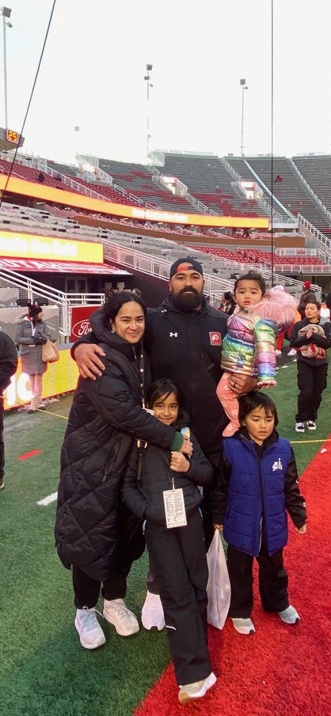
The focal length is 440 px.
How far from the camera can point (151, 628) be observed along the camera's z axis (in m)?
2.61

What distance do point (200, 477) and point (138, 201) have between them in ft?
133

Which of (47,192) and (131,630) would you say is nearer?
(131,630)

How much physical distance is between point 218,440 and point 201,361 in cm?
47

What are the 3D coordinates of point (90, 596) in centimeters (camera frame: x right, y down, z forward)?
(-40, 126, 249)

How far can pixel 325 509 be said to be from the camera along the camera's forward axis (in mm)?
3808

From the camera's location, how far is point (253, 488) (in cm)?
244

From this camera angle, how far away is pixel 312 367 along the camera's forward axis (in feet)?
17.3

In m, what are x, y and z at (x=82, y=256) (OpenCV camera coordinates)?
(-3.58, -4.44, 18.98)

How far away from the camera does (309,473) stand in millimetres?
4483

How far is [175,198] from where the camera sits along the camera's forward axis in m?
42.0

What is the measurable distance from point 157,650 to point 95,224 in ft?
99.5

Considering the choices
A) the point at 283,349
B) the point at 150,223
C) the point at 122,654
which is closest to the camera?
the point at 122,654

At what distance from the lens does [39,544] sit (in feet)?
11.4

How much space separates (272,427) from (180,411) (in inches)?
21.4

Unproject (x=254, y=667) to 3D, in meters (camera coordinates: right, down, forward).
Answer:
(0.45, 1.53, 2.34)

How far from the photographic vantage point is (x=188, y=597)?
7.04 ft

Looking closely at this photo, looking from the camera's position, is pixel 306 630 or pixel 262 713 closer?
pixel 262 713

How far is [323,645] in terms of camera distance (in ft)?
8.08

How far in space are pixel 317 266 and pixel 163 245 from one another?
33.5 feet

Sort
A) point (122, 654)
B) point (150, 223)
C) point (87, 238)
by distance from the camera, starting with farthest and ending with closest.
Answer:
point (150, 223), point (87, 238), point (122, 654)

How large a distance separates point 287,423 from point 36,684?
4363 mm

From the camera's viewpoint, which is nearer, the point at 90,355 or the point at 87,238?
the point at 90,355
